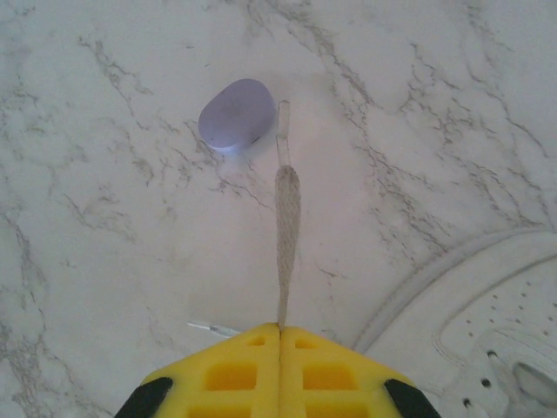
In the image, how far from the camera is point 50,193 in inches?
11.66

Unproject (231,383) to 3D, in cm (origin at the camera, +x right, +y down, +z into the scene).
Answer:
(-1.0, 3.7, 7.3)

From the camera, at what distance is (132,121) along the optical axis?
290mm

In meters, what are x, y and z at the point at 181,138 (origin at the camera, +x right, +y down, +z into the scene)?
(-0.079, -0.060, 0.279)

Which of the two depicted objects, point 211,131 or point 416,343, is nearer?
point 416,343

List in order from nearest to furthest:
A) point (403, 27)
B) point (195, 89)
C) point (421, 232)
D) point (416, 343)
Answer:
point (416, 343) < point (421, 232) < point (403, 27) < point (195, 89)

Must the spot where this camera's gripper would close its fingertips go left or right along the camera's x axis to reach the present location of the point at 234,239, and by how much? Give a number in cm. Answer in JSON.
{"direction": "left", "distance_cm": 3.4}

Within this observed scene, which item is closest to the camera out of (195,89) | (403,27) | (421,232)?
(421,232)

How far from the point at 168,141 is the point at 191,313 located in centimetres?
13.8

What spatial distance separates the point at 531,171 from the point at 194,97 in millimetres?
254

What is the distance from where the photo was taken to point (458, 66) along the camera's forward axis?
245 mm

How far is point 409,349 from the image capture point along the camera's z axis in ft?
0.611

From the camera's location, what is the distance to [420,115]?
246 millimetres

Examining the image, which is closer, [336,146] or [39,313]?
[336,146]

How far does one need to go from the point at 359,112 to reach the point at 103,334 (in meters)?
0.264

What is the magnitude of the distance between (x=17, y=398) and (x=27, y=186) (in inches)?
6.92

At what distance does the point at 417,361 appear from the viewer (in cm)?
18.0

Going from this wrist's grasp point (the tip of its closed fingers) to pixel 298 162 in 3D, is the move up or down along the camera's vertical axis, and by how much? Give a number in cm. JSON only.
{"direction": "up", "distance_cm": 7.3}

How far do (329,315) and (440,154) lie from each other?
0.138 metres

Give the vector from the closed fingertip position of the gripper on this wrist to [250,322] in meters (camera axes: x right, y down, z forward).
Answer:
(-0.021, 0.045, 0.157)

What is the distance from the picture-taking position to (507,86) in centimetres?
23.7

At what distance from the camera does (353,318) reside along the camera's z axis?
23.7 cm

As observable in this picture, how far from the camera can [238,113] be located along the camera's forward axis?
243 millimetres

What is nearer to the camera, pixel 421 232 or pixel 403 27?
pixel 421 232

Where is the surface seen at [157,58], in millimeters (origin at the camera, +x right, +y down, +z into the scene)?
(-104, -132, 293)

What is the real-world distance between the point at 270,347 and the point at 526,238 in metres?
0.185

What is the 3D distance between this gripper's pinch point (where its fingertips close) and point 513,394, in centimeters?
12.9
